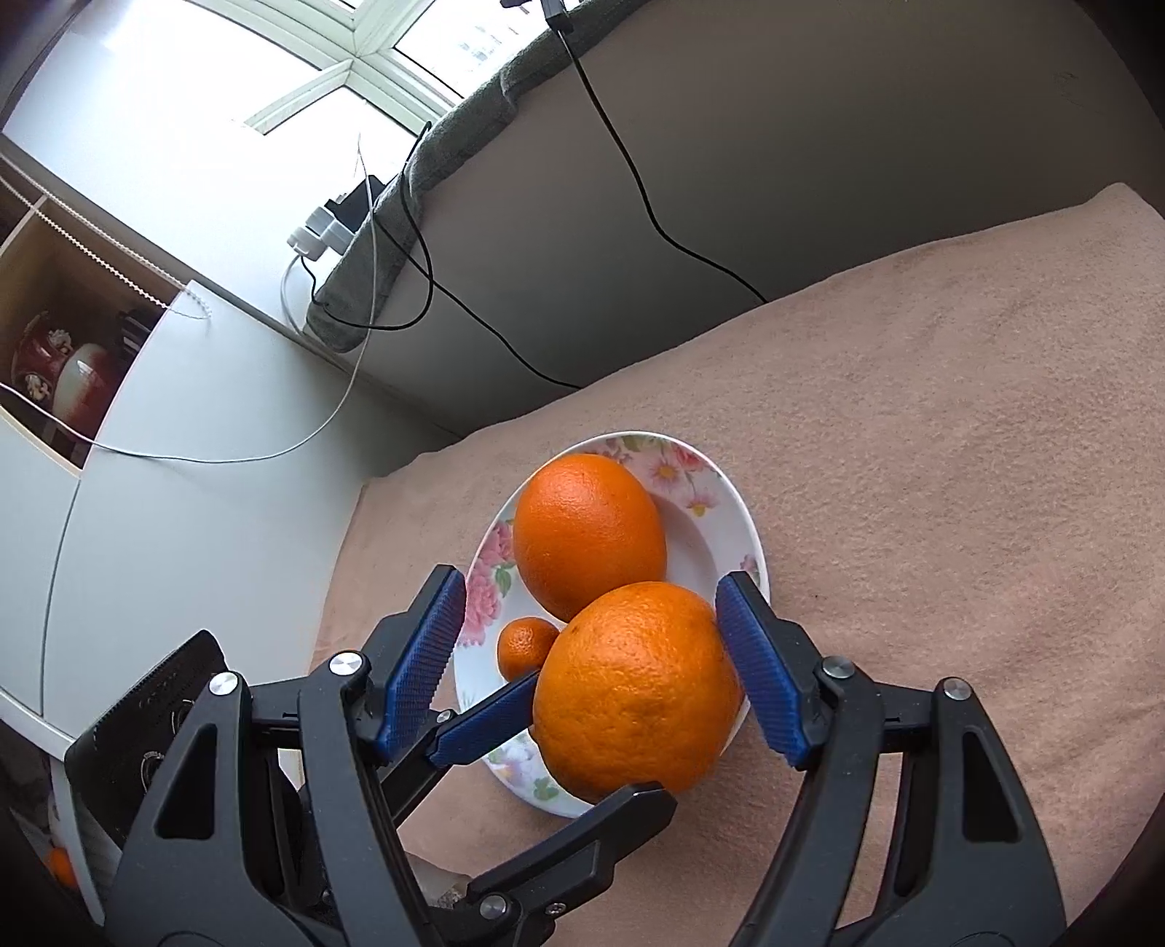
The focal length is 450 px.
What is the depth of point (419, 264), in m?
0.39
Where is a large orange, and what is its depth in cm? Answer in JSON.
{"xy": [588, 530], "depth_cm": 16.6}
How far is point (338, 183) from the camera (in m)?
0.61
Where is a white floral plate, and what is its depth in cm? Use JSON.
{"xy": [710, 530], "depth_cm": 17.2}
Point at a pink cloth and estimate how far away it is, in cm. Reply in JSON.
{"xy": [936, 432], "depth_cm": 13.7}
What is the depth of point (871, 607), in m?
0.13
